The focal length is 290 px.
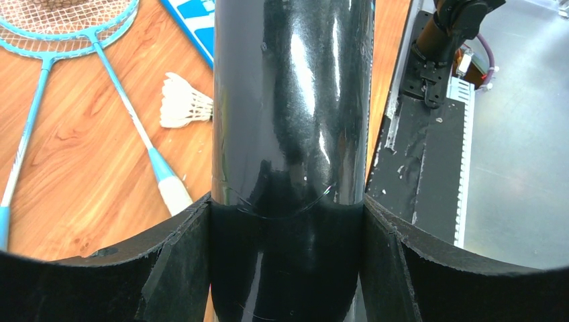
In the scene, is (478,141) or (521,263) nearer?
(521,263)

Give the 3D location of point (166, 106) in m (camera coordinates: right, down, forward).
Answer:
(-0.141, -0.066, 0.331)

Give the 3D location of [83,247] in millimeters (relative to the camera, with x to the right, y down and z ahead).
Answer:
(-216, 87, 300)

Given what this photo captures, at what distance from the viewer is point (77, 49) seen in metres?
0.391

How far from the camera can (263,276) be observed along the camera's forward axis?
10.0 cm

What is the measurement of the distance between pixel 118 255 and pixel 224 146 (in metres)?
0.049

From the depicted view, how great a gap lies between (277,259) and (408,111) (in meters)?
0.391

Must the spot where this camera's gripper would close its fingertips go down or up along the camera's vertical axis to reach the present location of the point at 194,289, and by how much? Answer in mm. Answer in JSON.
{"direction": "down", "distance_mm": 27}

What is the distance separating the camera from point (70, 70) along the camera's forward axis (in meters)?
0.386

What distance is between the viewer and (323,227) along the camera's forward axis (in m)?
0.100

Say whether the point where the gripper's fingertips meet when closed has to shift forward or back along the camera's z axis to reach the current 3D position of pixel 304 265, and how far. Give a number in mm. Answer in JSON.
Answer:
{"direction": "back", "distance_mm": 50}

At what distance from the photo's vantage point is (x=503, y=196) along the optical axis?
386mm

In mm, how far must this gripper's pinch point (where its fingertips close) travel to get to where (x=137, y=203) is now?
247

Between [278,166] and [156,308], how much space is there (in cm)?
5.2

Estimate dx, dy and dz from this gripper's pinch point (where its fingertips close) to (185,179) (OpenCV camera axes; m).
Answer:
(-0.123, 0.001, 0.195)

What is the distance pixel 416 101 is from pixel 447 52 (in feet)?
0.298

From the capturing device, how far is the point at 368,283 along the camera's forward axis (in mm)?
113

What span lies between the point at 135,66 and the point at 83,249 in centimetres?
24.7

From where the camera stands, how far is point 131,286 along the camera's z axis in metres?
0.061

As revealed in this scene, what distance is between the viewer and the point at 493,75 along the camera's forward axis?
0.484 m

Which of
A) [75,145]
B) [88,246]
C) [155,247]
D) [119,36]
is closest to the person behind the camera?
[155,247]

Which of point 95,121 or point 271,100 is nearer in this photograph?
point 271,100

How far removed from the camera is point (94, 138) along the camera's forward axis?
1.150 ft

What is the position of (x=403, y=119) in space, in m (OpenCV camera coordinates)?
(0.166, -0.064, 0.421)

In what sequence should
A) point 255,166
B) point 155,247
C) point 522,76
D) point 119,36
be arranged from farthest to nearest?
point 522,76 > point 119,36 > point 255,166 > point 155,247

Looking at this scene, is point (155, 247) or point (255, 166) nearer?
point (155, 247)

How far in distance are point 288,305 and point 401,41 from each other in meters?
0.508
